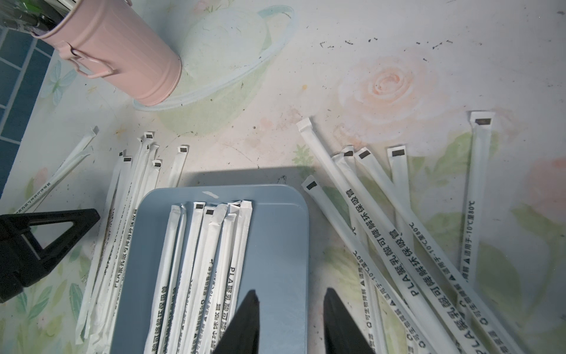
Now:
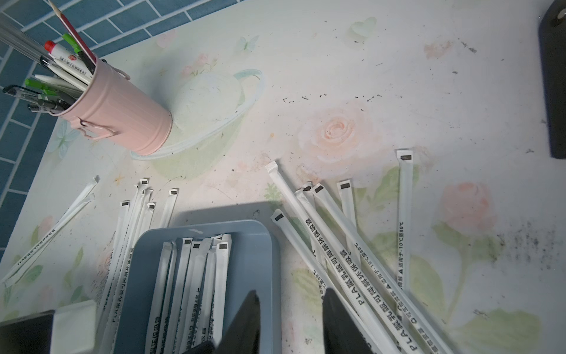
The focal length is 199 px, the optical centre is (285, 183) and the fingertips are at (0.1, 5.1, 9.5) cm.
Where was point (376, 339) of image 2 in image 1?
[432, 338]
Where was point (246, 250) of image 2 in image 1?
[269, 222]
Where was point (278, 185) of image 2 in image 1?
[311, 147]
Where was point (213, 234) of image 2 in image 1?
[230, 200]
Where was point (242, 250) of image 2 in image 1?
[264, 221]
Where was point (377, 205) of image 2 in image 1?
[438, 179]
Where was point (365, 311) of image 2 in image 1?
[419, 304]
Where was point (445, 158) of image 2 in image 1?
[537, 125]
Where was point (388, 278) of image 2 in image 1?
[452, 268]
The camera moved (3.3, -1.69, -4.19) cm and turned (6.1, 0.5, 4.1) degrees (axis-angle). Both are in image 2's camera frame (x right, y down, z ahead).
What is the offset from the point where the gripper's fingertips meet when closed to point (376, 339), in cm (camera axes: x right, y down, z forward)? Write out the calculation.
Match in image 1: (432, 338)
Lens distortion: small
Without the rotation = (432, 338) rotated by (-6.1, -0.5, -4.1) degrees = (455, 362)
Disparity in x = 455 - 376 = 79 px
Pixels from centre = 455 - 285 = 170 px
Depth = (focal length * move right - pixels from centre * move ahead) / disparity = (199 * 3.3 - 170 * (-4.19)) / 79 = (656.7 - (-712.3)) / 79 = 1369 / 79 = 17.3 cm
Right of the camera: about 7.9 cm
Down from the camera: about 12.7 cm
From the fingertips = (right, down, depth) - fingertips = (7.9, 12.7, 17.3) - (0.1, 5.1, 9.5) = (7.8, 7.6, 7.8) cm
Between the fingers? no
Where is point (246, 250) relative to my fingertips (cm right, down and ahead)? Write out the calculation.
Match in image 1: (269, 222)
Lens distortion: small
Without the rotation = (269, 222) rotated by (-6.1, -0.5, -4.1) degrees = (270, 246)
Disparity in x = 270 - 246 = 24 px
Pixels from centre = 270 - 285 = -15 px
Depth = (focal length * move right - pixels from centre * move ahead) / disparity = (199 * 3.3 - (-15) * (-4.19)) / 24 = (656.7 - 62.85) / 24 = 593.85 / 24 = 24.7 cm
Right of the camera: about -4.8 cm
Down from the camera: about 7.8 cm
From the fingertips = (right, down, depth) - fingertips = (-4.8, 7.8, 24.7) - (0.1, 5.1, 9.5) = (-4.9, 2.7, 15.2) cm
Between the fingers? no
